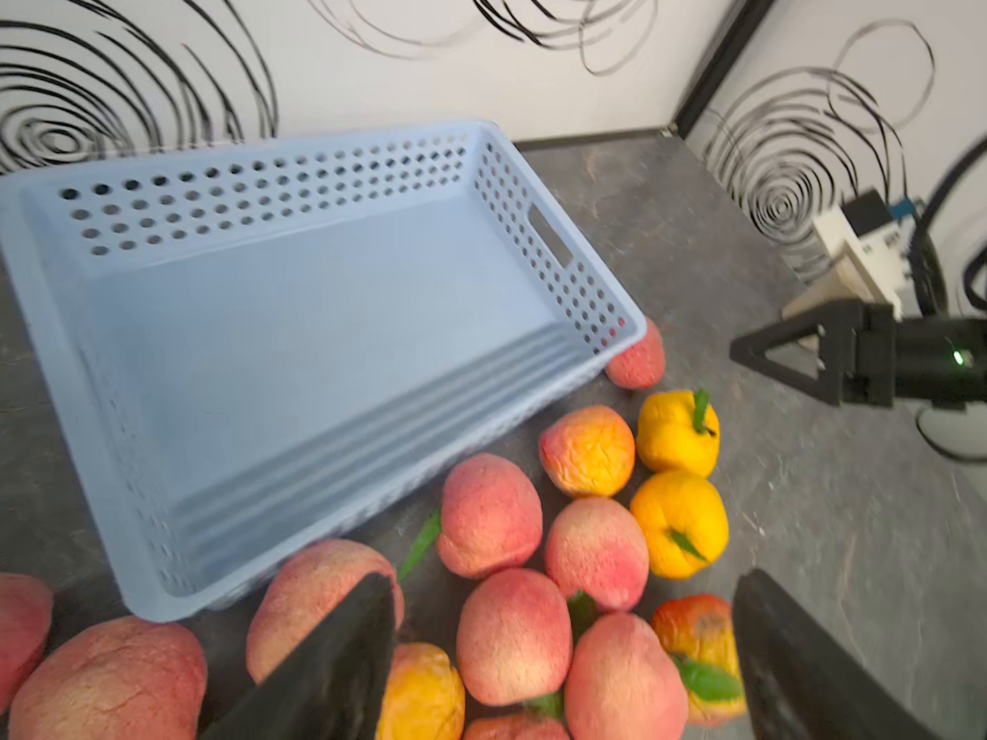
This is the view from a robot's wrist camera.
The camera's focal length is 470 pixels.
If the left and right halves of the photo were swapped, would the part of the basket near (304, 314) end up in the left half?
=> no
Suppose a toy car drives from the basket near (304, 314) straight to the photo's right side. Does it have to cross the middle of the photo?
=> yes
